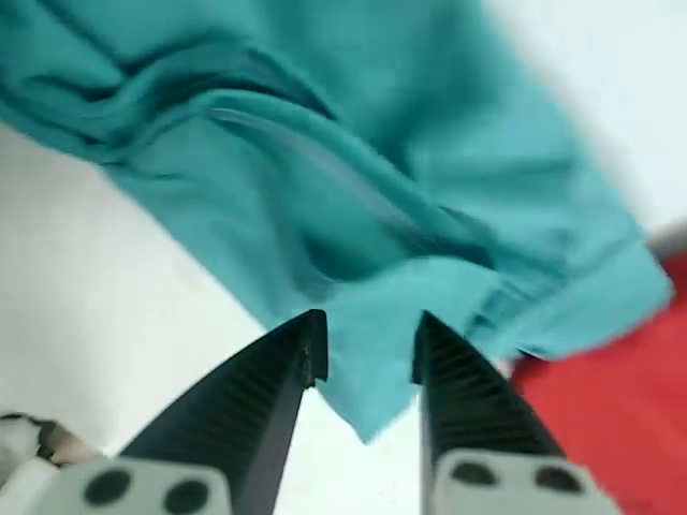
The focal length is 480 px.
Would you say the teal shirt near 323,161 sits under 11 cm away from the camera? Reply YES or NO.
NO

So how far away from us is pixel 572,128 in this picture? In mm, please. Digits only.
149

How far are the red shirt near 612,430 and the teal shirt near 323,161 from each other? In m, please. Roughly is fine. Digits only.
0.14

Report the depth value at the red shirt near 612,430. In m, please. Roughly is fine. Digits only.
0.18

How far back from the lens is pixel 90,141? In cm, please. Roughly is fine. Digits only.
16

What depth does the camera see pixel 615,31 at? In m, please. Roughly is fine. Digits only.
0.14

